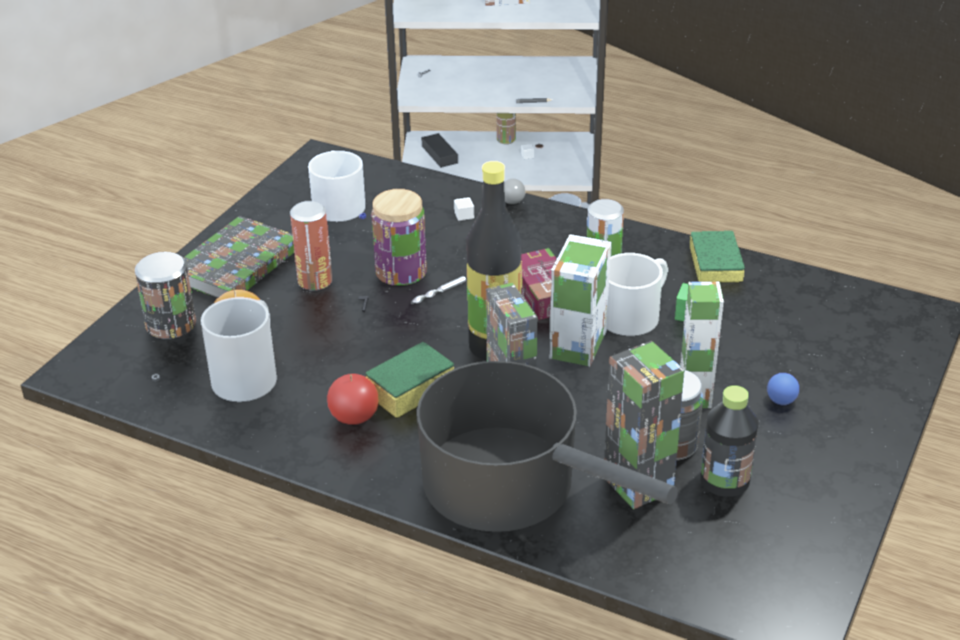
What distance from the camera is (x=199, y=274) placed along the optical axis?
2.178 meters

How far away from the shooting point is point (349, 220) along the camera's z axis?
2336 millimetres

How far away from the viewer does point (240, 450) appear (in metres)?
1.889

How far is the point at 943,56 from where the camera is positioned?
154.31 inches

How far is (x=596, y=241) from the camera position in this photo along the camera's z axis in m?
1.996

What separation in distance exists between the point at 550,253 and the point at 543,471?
21.33 inches

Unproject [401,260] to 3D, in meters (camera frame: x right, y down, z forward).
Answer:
(-0.119, -0.090, 2.150)

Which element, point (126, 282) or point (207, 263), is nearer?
point (207, 263)

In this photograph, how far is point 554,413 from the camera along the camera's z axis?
185.0cm

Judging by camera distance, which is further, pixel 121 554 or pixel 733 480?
pixel 121 554

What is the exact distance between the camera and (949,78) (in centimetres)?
393.5

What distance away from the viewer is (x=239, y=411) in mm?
1953

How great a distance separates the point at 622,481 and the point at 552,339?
403mm

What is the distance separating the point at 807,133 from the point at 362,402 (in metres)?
2.840

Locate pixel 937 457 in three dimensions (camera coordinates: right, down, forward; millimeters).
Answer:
(1037, 312, 3205)

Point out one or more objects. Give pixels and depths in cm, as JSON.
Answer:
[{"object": "box", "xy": [579, 300], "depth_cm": 195.8}, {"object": "book", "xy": [237, 257], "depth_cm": 221.3}]

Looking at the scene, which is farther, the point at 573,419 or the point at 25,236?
the point at 25,236

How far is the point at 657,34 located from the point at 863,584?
327.0cm
